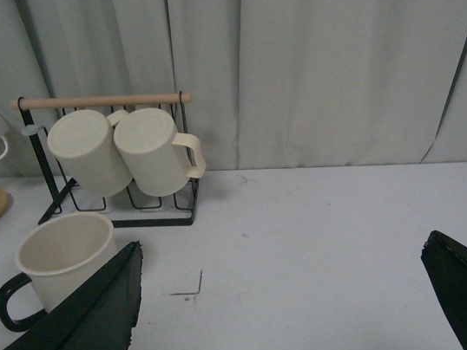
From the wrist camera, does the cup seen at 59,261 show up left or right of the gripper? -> left
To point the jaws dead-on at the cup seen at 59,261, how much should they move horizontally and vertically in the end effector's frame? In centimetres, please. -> left 21.7 and down 22.3
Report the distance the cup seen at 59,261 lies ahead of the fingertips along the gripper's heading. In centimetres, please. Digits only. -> 21.0
